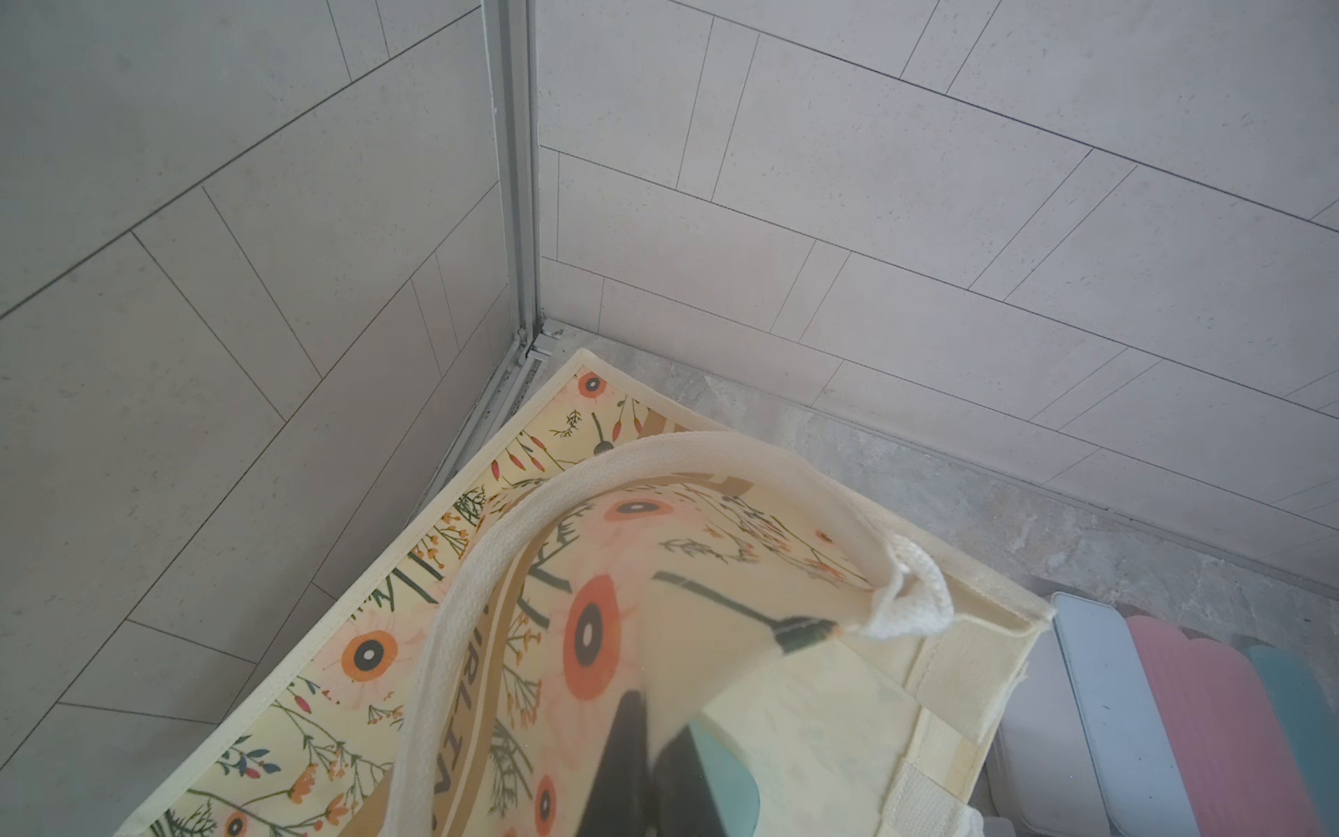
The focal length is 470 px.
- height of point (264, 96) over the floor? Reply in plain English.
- Its height is 28.4 cm.
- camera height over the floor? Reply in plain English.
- The camera is at 40.4 cm.
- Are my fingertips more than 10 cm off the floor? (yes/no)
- yes
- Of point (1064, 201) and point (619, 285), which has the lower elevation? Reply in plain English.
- Point (619, 285) is lower.
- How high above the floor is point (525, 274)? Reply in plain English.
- It's 6.4 cm up.
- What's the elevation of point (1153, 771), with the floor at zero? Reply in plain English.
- It's 0.0 cm up.
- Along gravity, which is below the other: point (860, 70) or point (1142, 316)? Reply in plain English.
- Point (1142, 316) is lower.
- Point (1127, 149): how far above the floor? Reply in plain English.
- It's 33.0 cm up.
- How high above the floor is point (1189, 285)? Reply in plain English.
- Its height is 26.3 cm.
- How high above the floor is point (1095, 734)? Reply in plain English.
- It's 0.0 cm up.
